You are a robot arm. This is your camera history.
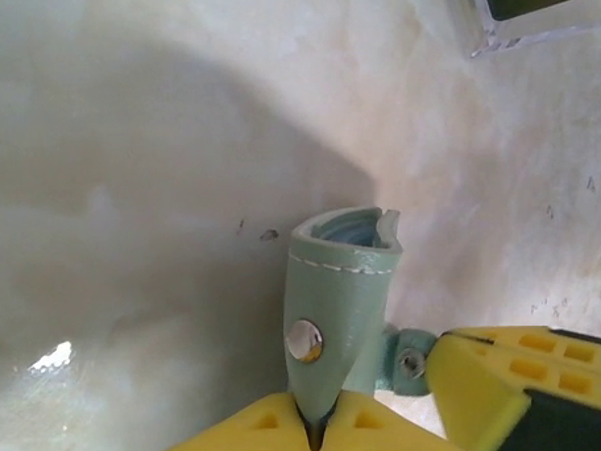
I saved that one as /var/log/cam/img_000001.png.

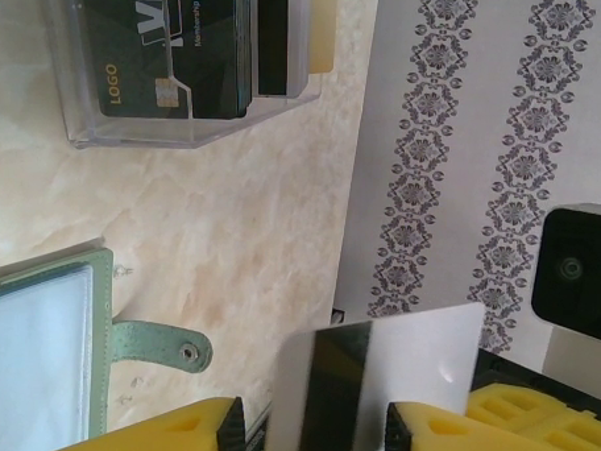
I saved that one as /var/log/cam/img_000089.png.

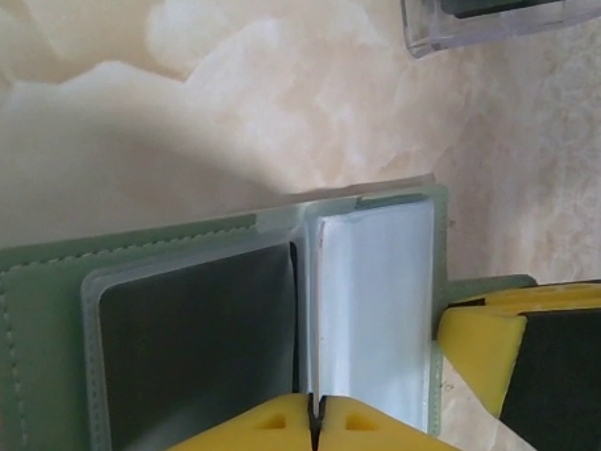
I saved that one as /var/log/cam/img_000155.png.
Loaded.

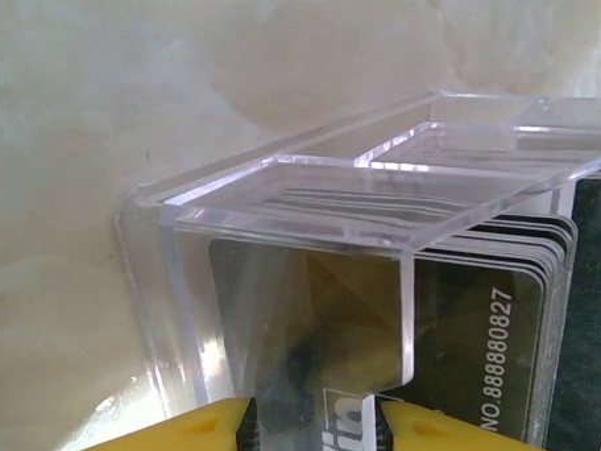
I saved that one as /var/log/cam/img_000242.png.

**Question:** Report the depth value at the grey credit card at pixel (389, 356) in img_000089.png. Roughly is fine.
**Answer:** 9 cm

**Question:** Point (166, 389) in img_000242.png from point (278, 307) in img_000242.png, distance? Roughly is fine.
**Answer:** 3 cm

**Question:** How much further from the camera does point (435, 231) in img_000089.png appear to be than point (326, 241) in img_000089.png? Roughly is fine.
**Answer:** 10 cm

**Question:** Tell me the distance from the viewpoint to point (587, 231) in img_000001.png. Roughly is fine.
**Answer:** 30 cm

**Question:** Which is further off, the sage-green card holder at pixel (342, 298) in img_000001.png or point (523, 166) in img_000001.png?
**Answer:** point (523, 166) in img_000001.png

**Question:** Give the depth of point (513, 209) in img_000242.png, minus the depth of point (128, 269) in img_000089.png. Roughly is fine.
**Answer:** -17 cm

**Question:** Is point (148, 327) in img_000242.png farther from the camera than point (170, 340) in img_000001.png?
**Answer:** no

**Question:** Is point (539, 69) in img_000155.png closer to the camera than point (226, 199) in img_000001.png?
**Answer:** no

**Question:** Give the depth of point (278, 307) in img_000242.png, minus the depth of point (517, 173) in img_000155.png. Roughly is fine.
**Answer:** -19 cm

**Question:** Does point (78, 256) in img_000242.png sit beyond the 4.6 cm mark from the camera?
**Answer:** yes

